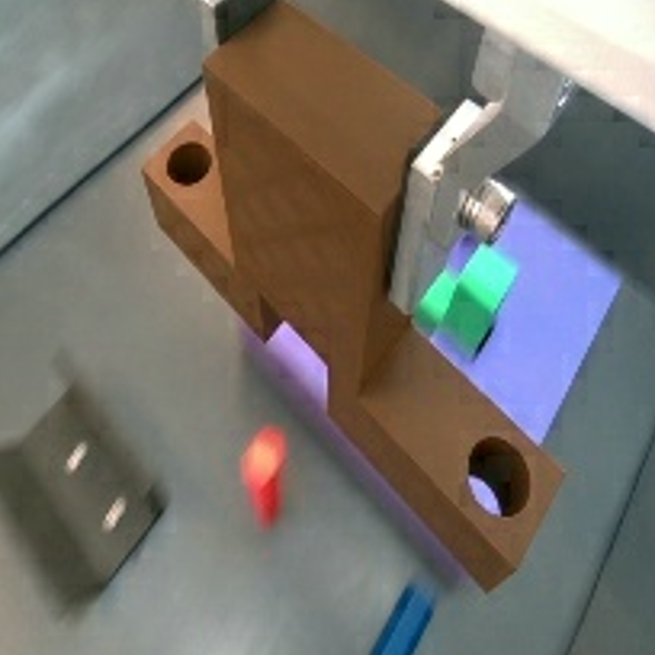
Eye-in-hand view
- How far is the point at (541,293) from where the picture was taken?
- 42.8 centimetres
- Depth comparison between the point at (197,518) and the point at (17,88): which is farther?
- the point at (17,88)
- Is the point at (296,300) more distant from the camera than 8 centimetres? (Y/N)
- Y
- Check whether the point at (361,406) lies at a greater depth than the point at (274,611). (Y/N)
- N
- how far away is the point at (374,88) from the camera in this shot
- 12.2 centimetres
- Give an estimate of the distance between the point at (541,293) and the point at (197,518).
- 31.3 centimetres
